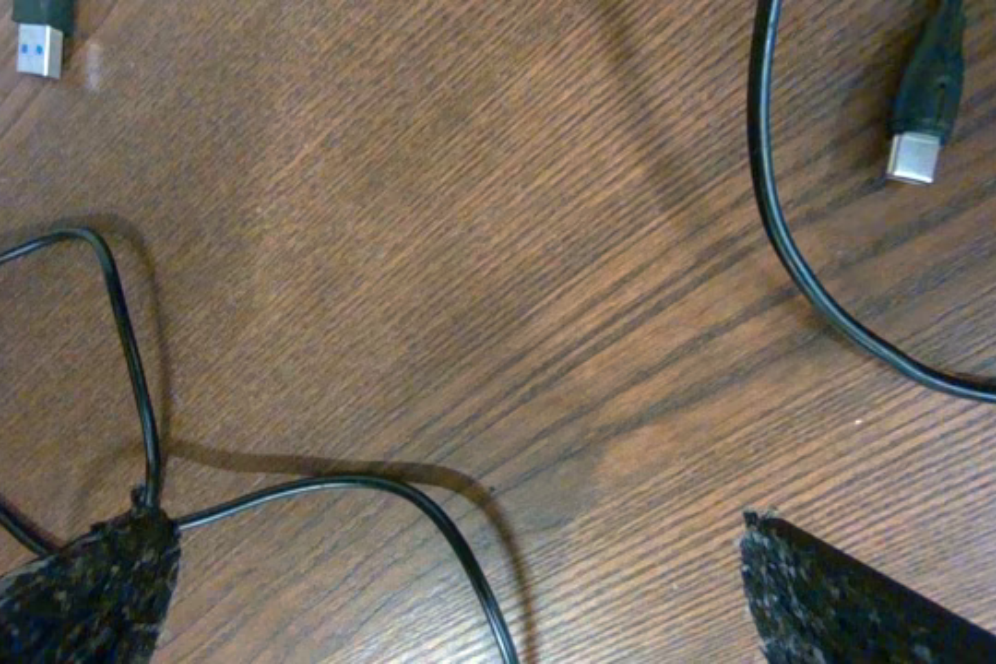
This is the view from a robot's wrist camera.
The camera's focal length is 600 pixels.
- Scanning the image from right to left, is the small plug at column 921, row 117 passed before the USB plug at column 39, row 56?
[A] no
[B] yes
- B
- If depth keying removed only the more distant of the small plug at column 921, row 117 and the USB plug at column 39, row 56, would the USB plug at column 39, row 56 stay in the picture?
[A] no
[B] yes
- A
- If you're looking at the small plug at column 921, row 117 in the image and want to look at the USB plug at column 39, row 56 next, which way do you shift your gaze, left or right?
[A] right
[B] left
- B
